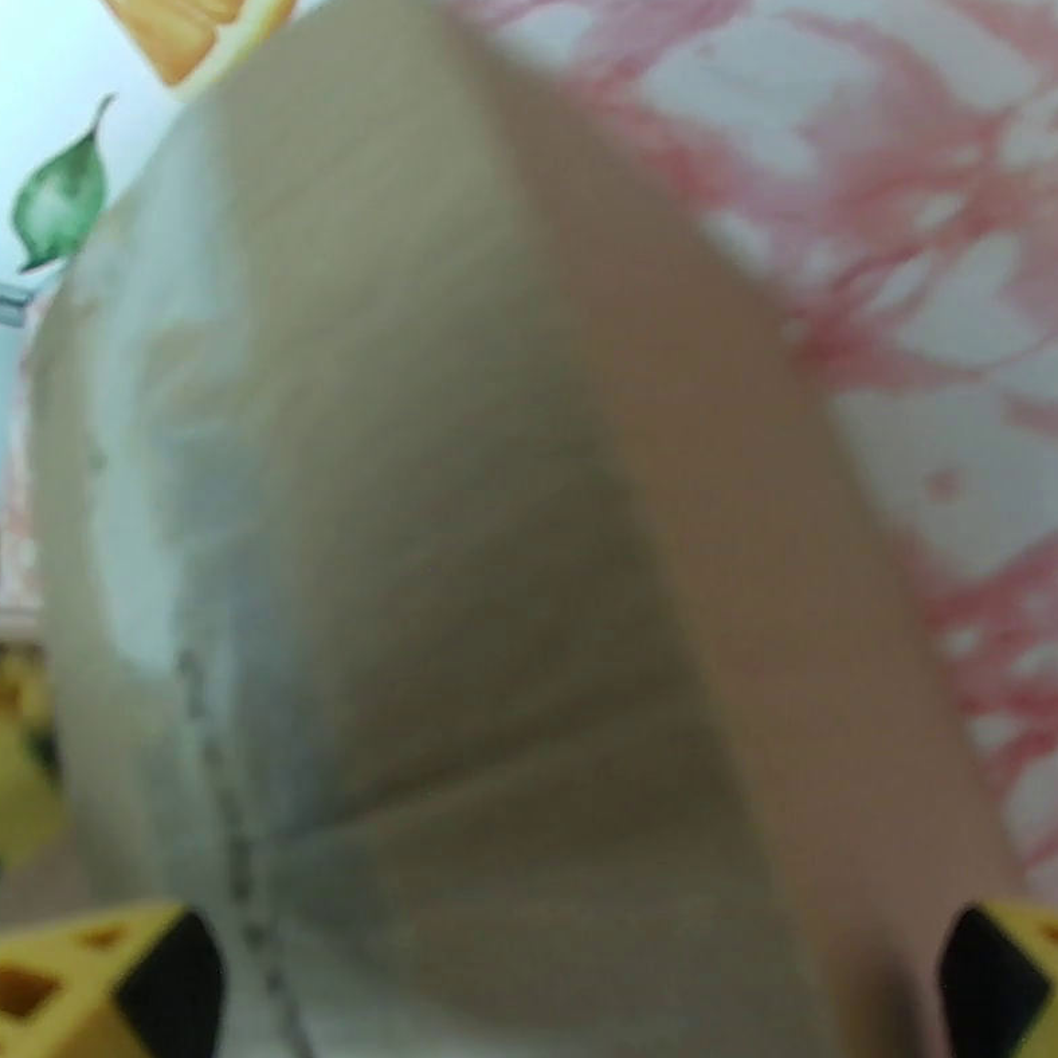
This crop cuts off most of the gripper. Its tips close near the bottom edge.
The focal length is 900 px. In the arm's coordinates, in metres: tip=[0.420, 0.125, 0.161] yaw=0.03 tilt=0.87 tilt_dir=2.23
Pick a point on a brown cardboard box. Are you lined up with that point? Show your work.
Brown cardboard box: at (489, 650)
Where the gripper would land if lowered vertically: (601, 977)
Gap right in the picture ~ -0.007 m
Gap up in the picture ~ 0.037 m
Picture right, in the arm's axes = (cos(yaw), sin(yaw)) = (cos(0.03), sin(0.03)) = (1.000, 0.030)
Picture up, in the arm's axes = (-sin(yaw), cos(yaw)) = (-0.030, 1.000)
Move = gap right * picture right + gap up * picture up = -0.007 * (1.000, 0.030) + 0.037 * (-0.030, 1.000) = (-0.008, 0.037) m
New position = tip + move = (0.420, 0.125) + (-0.008, 0.037) = (0.412, 0.162) m
Distance to move = sqrt((-0.008)**2 + 0.037**2) = 0.038 m
Lined up (within 0.02 m)? 0.038 >= 0.02, so no
